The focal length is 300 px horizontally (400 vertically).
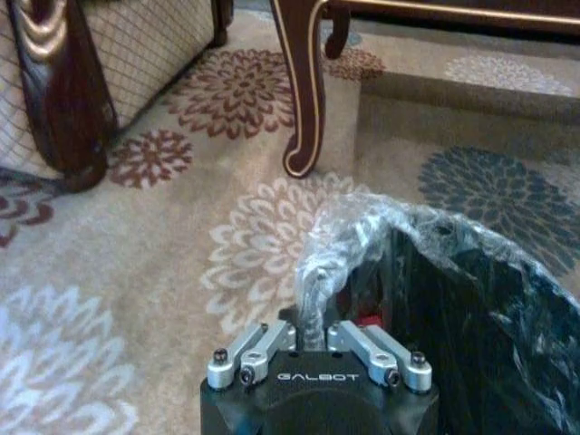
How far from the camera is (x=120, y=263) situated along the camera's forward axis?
57.6 centimetres

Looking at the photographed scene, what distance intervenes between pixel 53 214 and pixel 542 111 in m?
1.469

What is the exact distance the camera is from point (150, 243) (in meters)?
0.609

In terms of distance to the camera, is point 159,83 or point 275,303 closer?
point 275,303

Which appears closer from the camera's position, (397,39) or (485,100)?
(485,100)

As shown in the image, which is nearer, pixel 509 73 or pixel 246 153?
pixel 246 153

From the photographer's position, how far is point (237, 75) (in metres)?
1.119

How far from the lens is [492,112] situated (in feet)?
3.259

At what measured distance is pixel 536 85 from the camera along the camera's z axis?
1.149 metres

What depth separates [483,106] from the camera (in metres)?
1.022

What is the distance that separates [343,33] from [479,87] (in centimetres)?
55.9

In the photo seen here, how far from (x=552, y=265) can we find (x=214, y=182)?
75.8cm

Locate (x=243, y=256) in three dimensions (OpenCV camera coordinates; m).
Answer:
(-0.103, 0.059, 0.597)

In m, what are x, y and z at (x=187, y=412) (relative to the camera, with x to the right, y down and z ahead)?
(-0.154, 0.212, 0.418)

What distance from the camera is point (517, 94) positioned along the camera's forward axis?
1.086 metres

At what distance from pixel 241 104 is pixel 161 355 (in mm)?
684

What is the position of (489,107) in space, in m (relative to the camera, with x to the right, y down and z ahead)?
(0.682, -0.285, 1.017)

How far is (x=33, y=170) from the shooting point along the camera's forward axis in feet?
2.030

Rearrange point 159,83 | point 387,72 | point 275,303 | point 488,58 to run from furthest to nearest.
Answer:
point 488,58
point 387,72
point 159,83
point 275,303

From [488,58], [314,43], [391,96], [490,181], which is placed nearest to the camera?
[314,43]

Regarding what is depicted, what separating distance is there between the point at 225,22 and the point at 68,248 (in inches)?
38.26

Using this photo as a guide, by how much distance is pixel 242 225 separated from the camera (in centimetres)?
64.9

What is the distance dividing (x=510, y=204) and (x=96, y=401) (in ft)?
2.938
